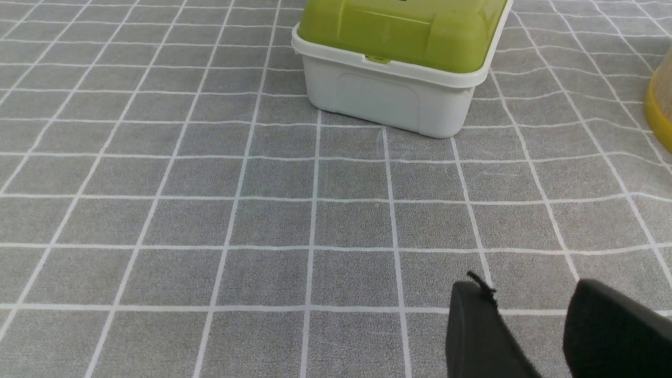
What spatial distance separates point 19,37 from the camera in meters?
0.510

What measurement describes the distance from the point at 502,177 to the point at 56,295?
0.297 meters

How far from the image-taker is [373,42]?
345mm

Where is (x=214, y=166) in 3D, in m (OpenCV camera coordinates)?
(-0.090, -0.017, 0.360)

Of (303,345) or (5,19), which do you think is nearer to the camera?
(303,345)

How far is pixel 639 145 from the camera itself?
387 millimetres

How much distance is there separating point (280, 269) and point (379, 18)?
18.2cm

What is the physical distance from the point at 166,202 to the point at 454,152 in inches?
8.45

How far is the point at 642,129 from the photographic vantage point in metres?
0.406

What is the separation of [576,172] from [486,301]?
0.990 feet

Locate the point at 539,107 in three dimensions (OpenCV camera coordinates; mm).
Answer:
(178, -71, 428)

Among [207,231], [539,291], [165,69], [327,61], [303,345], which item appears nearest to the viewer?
[303,345]

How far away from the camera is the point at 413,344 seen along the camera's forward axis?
9.94 inches

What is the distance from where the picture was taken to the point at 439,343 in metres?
0.254

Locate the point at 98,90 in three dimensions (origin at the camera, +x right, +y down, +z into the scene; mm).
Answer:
(-211, -87, 435)

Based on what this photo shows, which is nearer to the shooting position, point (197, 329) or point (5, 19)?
point (197, 329)

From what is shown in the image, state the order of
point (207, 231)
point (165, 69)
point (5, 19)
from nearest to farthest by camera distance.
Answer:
point (207, 231)
point (165, 69)
point (5, 19)

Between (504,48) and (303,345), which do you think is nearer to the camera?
(303,345)

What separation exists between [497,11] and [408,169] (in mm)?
134

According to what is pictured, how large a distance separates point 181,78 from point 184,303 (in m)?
0.256

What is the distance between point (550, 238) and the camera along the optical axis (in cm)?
31.0

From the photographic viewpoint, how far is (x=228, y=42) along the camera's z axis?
513 millimetres

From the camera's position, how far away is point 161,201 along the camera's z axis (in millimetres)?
330
